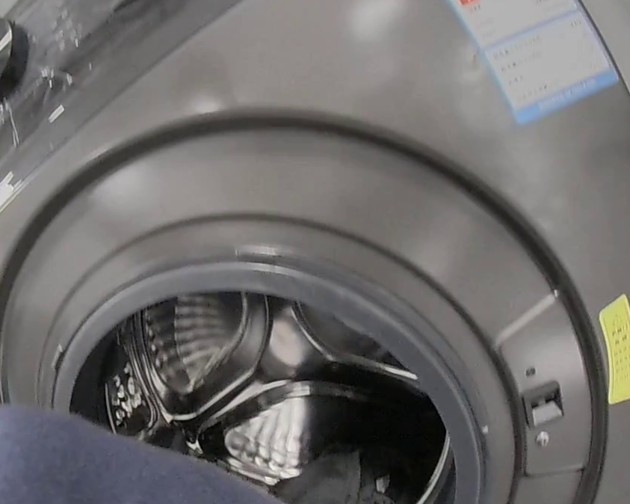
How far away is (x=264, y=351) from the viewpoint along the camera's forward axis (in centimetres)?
51.1

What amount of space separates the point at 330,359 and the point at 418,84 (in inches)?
15.26

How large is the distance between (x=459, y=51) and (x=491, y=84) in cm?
2.0

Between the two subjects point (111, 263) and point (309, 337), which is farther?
point (309, 337)

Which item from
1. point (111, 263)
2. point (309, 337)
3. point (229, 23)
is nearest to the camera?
point (229, 23)

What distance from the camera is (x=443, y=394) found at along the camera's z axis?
205 mm

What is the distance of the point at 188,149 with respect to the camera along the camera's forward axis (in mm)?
203

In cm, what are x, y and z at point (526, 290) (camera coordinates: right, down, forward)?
(10.8, 1.6, 19.8)

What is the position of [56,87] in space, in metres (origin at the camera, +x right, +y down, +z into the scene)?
(-0.144, -0.106, 0.193)

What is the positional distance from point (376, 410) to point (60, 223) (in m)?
0.455

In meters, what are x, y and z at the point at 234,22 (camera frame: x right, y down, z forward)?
(-0.033, -0.118, 0.187)

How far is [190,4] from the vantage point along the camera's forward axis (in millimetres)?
186

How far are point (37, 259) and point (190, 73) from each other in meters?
0.161

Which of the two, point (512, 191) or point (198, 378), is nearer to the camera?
point (512, 191)

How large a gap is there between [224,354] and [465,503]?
38.0cm

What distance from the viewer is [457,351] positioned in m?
0.206

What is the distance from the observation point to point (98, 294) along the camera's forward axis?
0.223 metres

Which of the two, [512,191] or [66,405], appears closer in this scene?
[512,191]

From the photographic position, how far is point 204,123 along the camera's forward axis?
197 millimetres

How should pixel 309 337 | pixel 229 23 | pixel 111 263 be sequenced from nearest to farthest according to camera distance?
pixel 229 23
pixel 111 263
pixel 309 337

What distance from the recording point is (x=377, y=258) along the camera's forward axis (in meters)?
0.207

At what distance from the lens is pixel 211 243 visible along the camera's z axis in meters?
0.213

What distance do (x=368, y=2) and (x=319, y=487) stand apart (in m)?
0.377
